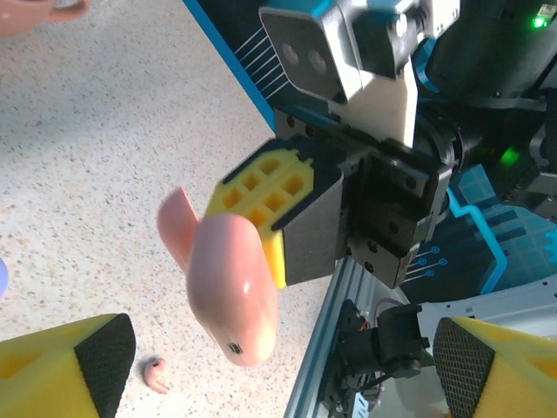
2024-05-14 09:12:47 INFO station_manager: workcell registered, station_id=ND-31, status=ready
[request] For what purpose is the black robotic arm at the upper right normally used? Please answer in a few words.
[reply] Picking up and moving objects
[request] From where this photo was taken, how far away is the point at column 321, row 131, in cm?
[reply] 17.0 cm
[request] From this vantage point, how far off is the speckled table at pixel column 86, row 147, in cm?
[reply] 35.3 cm
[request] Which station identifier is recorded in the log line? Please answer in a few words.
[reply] ND-31
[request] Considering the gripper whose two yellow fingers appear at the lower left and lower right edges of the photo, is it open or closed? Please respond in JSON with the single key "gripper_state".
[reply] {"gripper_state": "open"}
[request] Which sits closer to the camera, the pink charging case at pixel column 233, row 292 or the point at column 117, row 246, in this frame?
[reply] The pink charging case at pixel column 233, row 292
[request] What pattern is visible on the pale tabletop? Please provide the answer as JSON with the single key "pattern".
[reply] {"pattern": "speckled"}
